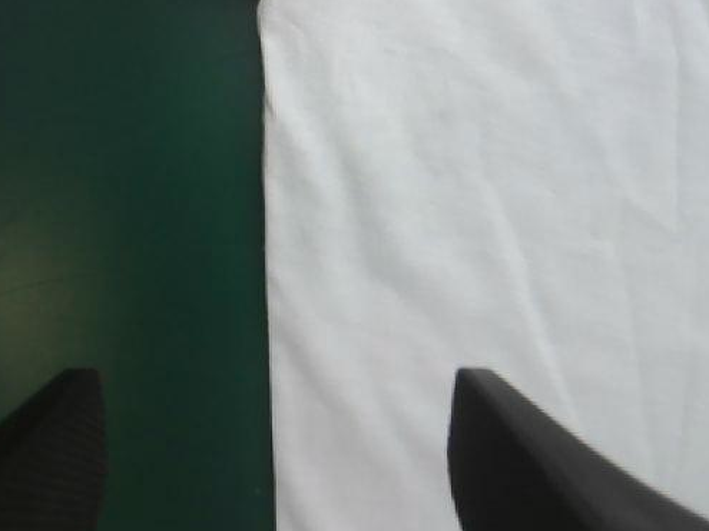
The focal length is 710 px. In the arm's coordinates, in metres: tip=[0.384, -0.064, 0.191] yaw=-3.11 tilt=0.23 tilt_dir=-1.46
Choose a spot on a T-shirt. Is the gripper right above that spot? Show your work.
T-shirt: pixel (510, 182)
Spot straight below the gripper: (285, 287)
Error right in the image ≈ 0.069 m
Error up in the image ≈ 0.031 m
Image right, in the arm's axes = (cos(yaw), sin(yaw)) = (cos(-3.11), sin(-3.11)) = (-1.000, -0.032)
Image up, in the arm's axes = (-sin(yaw), cos(yaw)) = (0.032, -1.000)
Move = error right × image right + error up × image up = 0.069 × (-1.000, -0.032) + 0.031 × (0.032, -1.000) = (-0.068, -0.033) m
New position = tip + move = (0.384, -0.064) + (-0.068, -0.033) = (0.316, -0.097) m
Length of the move = √((-0.068)² + (-0.033)²) = 0.076 m
Lined up (within 0.02 m)? 0.076 ≥ 0.02, so no
